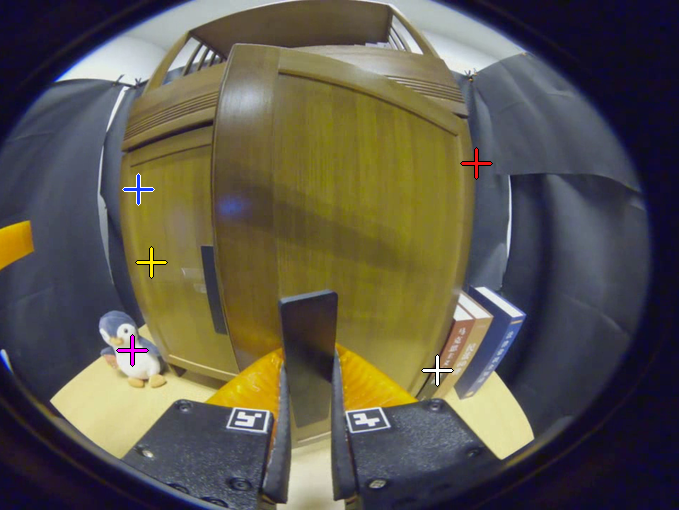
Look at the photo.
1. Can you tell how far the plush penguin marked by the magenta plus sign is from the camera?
319 millimetres
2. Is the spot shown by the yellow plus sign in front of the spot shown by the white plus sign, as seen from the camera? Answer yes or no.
yes
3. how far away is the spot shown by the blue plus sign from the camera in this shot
240 millimetres
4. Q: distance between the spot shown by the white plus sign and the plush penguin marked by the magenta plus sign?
683 millimetres
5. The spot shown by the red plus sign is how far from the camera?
817 millimetres
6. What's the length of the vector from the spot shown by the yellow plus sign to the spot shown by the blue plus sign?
142 millimetres
